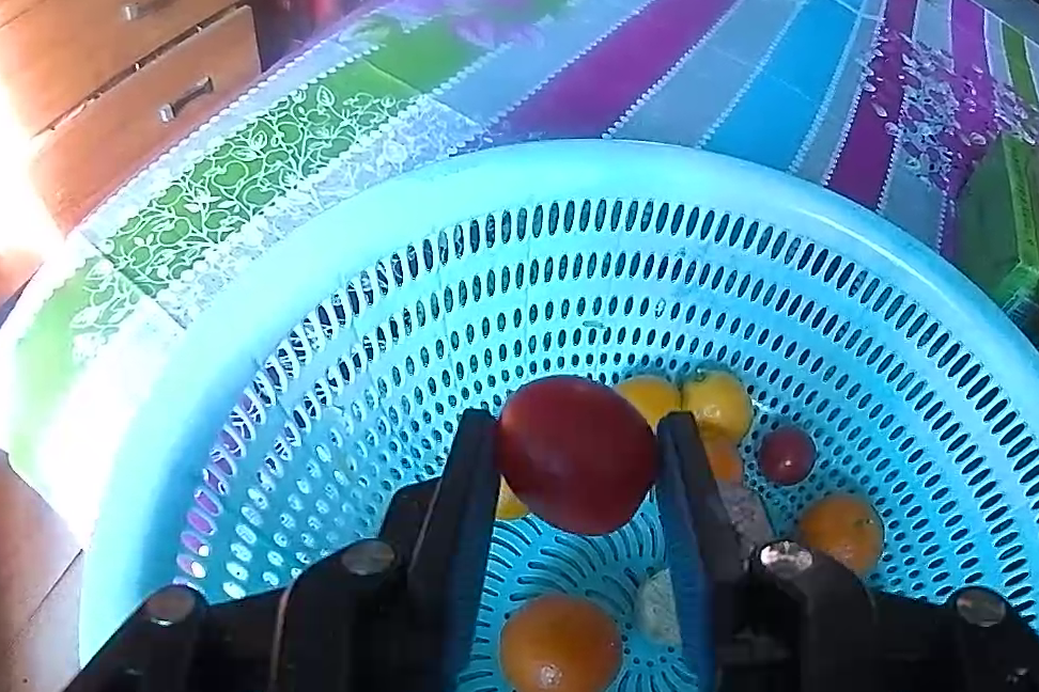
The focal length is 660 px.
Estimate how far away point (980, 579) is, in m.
0.225
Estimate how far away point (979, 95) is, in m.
0.616
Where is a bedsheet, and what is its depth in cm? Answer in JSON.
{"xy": [694, 5], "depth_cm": 57.2}
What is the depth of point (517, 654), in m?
0.196
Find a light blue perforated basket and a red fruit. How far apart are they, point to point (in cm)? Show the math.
Light blue perforated basket: pixel (284, 400), depth ≈ 19.5 cm
Red fruit: pixel (575, 449), depth ≈ 10.7 cm
Offset across the image ≈ 9.3 cm
Depth offset = 19.5 - 10.7 = 8.8 cm
Distance = √(offset across the image² + depth offset²) = √(9.3² + 8.8²) = 12.8 cm
